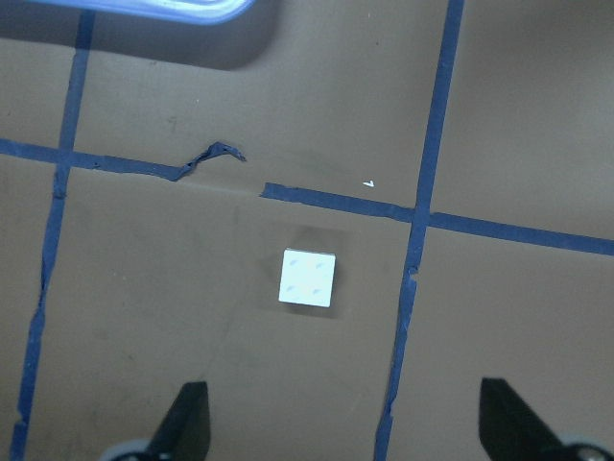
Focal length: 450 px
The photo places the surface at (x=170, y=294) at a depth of 11.6 inches.
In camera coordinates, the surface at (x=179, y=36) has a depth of 11.6 inches.
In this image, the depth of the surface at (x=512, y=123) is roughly 11.4 inches.
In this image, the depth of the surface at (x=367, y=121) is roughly 11.5 inches.
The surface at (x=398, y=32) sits 11.5 inches from the camera.
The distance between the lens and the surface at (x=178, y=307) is 11.6 inches.
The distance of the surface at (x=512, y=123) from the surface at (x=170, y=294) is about 9.9 inches.
